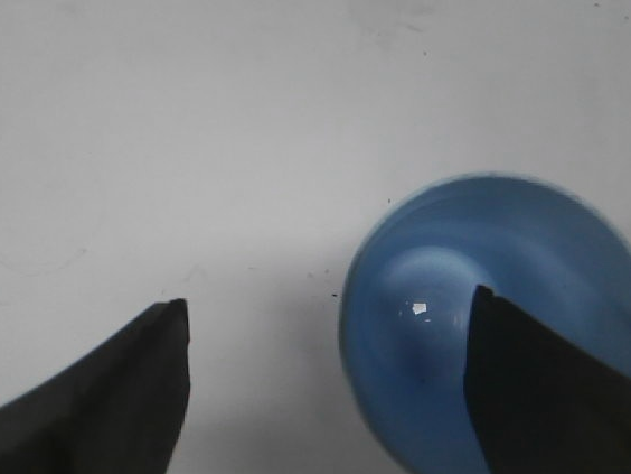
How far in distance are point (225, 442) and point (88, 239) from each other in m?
0.09

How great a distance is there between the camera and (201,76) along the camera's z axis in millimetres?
223

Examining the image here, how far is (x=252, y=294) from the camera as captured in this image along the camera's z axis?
212 millimetres

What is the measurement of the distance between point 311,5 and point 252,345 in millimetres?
140

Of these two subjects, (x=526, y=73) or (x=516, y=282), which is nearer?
(x=516, y=282)

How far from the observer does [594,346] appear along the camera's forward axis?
0.498 feet

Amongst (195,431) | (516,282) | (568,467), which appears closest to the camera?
(568,467)

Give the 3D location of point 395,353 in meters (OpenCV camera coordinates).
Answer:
(0.030, 0.043, 0.205)

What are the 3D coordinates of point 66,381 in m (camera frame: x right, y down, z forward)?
(-0.036, 0.021, 0.081)

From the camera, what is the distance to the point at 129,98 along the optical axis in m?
0.22

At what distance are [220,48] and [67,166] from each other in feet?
0.25

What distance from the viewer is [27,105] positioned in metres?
0.22

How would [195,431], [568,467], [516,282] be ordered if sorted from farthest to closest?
[195,431]
[516,282]
[568,467]

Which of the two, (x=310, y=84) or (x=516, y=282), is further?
(x=310, y=84)

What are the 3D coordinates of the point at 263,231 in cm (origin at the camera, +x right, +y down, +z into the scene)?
(-2.0, -0.2, 21.5)

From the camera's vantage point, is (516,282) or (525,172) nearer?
(516,282)

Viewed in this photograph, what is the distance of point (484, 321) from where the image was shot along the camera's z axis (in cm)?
11.3

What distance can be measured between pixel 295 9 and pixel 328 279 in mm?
113

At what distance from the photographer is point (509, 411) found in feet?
0.33

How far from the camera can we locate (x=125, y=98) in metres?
0.22

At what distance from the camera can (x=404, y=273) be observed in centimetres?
21.0

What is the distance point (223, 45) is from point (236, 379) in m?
0.13
